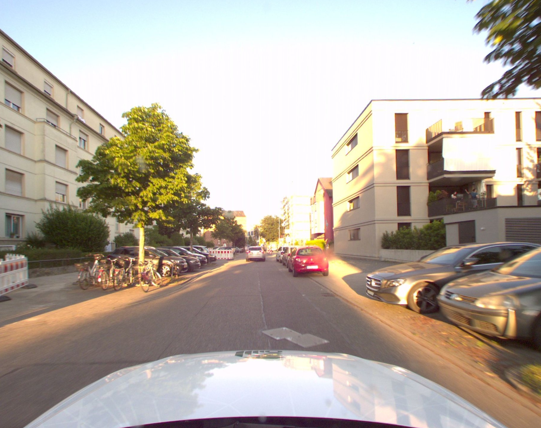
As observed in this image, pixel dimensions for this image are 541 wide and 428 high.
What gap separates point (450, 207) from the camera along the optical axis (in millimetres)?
21770

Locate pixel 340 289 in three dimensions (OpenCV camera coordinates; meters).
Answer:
(2.37, 2.57, 9.81)

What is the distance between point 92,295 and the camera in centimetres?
889

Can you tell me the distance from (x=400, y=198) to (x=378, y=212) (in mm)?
2158

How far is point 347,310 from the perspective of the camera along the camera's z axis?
6.78 metres

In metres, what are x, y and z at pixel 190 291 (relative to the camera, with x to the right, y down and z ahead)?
(-2.84, 2.72, 9.87)

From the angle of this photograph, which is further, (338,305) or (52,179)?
(52,179)

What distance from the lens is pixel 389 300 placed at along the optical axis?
6.46m

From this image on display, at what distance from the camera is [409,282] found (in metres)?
6.35

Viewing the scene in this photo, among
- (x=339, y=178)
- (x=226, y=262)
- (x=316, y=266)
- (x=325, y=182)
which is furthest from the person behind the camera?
(x=325, y=182)

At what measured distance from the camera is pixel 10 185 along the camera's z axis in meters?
19.6

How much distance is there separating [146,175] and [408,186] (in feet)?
64.9

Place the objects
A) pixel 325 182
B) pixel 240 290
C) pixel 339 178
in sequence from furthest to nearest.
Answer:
pixel 325 182 > pixel 339 178 > pixel 240 290

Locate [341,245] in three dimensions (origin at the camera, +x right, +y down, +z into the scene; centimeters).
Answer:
(781, 354, 3215)

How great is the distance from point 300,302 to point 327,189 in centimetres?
4485

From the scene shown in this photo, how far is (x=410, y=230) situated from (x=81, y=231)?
22746mm

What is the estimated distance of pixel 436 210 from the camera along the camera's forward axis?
74.7 feet

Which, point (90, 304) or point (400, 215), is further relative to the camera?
point (400, 215)

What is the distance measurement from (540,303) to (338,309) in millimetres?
3637

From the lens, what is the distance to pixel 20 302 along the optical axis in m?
7.71

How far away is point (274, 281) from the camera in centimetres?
1208

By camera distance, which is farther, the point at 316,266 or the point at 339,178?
the point at 339,178

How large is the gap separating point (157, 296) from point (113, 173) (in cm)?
496
